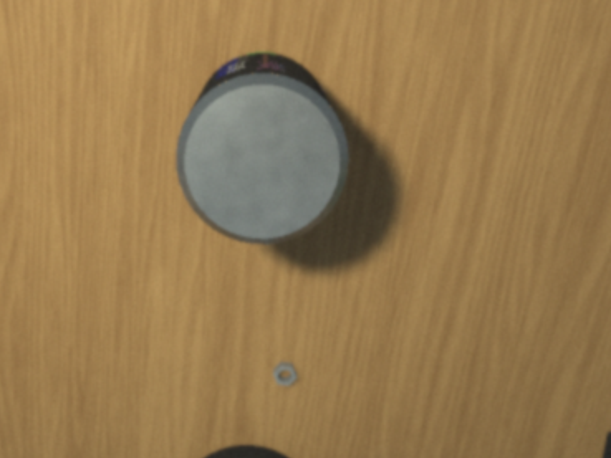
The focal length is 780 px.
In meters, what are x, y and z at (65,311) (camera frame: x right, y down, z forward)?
(-0.148, 0.051, 0.465)

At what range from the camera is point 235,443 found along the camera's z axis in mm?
498

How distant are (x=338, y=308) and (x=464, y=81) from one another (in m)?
0.148

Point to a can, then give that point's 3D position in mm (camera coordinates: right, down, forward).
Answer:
(262, 151), at (-19, -32, 331)

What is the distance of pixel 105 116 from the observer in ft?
1.416

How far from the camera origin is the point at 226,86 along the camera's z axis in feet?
1.064

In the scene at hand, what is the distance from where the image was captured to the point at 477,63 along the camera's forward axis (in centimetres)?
43.5

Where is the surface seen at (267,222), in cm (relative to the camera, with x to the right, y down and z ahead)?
(-1.7, -0.3, 34.0)

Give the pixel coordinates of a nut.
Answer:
(283, 367)

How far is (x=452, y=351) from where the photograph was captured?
0.486 meters

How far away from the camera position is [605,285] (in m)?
0.478

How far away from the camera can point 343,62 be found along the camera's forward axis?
0.430m

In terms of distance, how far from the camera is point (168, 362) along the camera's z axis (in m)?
0.478
